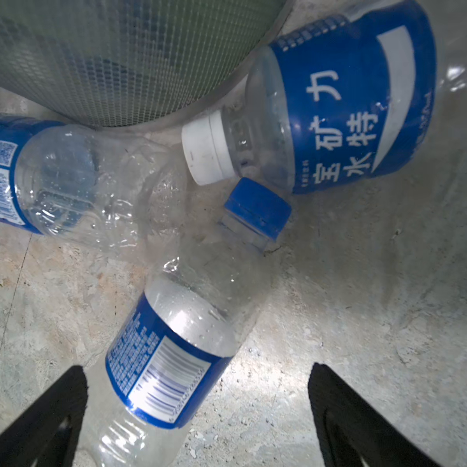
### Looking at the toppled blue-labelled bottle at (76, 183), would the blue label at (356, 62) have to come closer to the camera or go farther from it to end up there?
Farther

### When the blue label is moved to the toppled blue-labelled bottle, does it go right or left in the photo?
Left

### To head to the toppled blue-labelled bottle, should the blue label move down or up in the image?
Down

